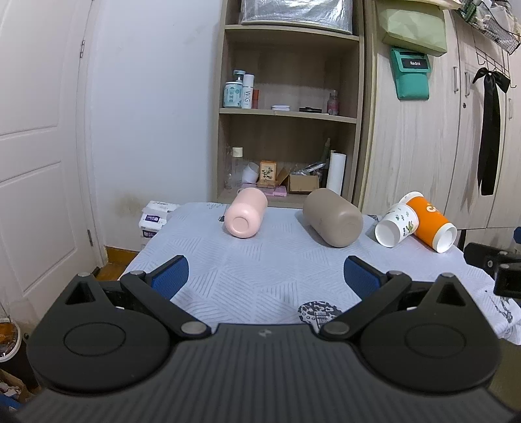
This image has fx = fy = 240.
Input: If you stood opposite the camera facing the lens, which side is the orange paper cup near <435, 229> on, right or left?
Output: left
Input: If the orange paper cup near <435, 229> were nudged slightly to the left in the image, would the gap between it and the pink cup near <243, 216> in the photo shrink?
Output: yes
